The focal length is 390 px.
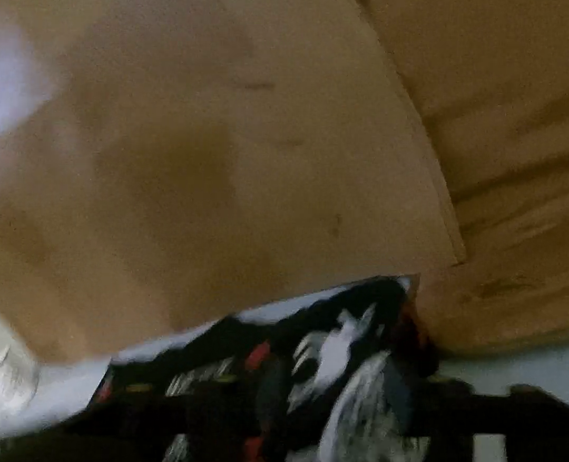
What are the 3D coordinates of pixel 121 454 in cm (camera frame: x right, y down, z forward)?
(-3.1, 3.8, 5.8)

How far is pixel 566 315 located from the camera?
202 mm

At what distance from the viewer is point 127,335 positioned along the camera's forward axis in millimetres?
469

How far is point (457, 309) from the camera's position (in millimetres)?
275

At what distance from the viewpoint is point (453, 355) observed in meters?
0.248

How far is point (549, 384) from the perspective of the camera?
181 mm

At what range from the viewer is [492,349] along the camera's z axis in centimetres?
22.6

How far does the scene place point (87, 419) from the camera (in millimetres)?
73

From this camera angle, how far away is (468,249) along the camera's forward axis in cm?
33.2

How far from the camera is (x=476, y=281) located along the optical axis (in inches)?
11.49
